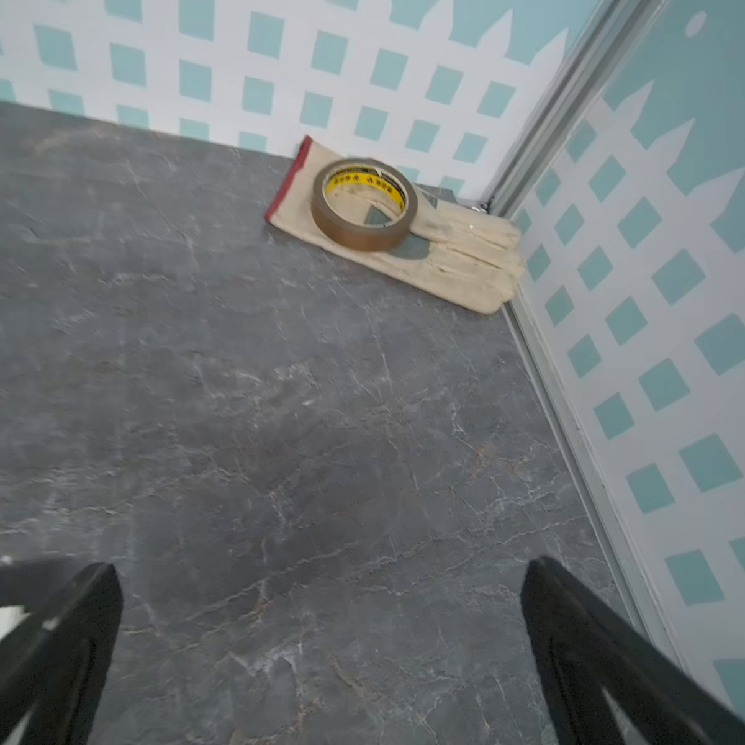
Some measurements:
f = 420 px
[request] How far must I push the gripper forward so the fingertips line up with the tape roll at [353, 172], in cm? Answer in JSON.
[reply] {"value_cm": 38.2}
